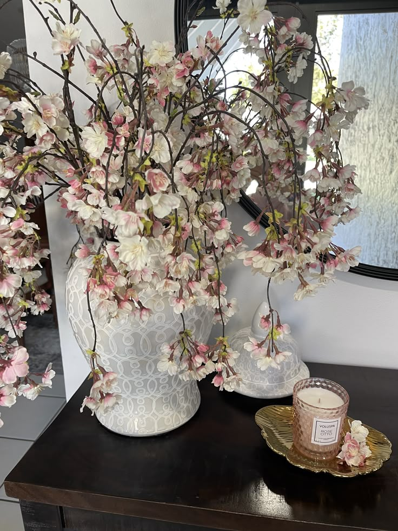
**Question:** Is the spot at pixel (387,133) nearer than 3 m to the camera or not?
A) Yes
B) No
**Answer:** A) Yes

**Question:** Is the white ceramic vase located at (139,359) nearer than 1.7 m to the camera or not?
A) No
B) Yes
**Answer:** B) Yes

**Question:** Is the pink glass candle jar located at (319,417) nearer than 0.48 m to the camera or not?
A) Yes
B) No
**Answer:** B) No

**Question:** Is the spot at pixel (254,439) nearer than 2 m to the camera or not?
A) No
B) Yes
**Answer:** B) Yes

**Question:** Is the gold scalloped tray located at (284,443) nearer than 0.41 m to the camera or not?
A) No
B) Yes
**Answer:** A) No

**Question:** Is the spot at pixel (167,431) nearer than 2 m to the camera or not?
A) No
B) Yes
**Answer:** B) Yes

